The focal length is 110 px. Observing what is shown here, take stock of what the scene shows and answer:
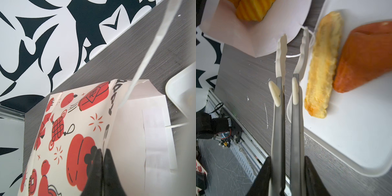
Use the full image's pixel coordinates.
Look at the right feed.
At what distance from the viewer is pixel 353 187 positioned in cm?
21.6

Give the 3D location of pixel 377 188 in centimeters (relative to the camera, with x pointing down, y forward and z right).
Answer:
(14.7, 19.7, 14.4)

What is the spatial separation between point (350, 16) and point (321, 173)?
0.321 m

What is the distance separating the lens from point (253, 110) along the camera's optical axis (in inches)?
15.61

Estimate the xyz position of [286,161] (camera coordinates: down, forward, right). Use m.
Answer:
(0.167, 0.305, -0.021)

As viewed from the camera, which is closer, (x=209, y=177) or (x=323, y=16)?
(x=323, y=16)

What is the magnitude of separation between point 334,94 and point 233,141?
1.379ft

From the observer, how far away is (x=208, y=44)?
564mm

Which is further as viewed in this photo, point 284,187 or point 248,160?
point 248,160

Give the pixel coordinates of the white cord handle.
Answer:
(292, 55)

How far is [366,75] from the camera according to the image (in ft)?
0.604

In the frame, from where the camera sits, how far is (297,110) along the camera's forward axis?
0.090 m

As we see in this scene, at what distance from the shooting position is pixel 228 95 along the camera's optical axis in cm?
50.5

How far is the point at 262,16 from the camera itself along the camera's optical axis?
1.160ft

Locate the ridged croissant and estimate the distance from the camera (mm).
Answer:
(253, 10), 330 mm

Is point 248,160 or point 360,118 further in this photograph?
point 248,160

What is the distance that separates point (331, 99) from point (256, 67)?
0.963ft

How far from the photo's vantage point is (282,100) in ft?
0.313

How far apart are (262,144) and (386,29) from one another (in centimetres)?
39.0
